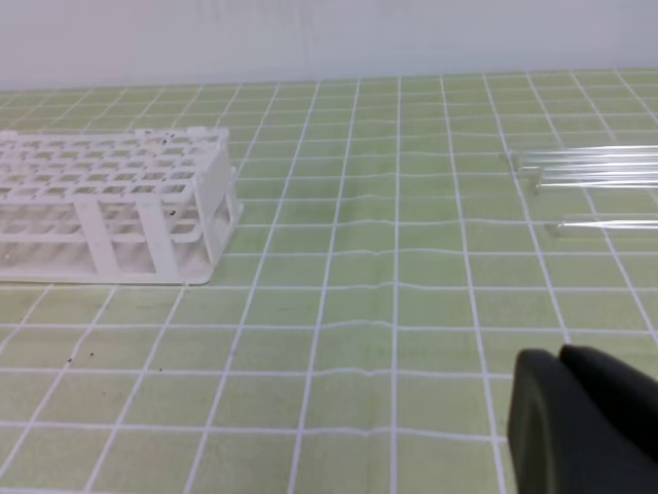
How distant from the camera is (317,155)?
22.51 inches

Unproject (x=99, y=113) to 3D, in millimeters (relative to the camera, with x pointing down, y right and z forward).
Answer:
(-168, -245, 706)

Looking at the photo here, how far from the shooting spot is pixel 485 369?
334 millimetres

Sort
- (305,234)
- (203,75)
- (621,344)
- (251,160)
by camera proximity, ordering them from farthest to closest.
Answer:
(203,75) → (251,160) → (305,234) → (621,344)

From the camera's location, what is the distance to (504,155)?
1.778ft

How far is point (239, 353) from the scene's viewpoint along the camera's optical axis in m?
0.361

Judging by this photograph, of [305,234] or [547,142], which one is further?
[547,142]

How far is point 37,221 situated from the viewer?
41.7cm

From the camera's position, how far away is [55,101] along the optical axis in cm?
74.3

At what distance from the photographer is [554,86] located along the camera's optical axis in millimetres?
669

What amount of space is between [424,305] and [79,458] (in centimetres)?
20.8

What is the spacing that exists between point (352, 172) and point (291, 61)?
27.8 centimetres

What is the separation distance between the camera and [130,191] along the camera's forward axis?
1.294 ft

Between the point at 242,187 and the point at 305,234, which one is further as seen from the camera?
the point at 242,187

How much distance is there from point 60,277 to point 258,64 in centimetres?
42.9

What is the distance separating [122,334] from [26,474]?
102 millimetres

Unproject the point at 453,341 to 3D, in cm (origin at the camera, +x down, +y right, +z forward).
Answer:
(4.4, 7.7, 35.4)

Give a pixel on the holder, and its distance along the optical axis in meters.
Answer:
(114, 201), 0.386 meters
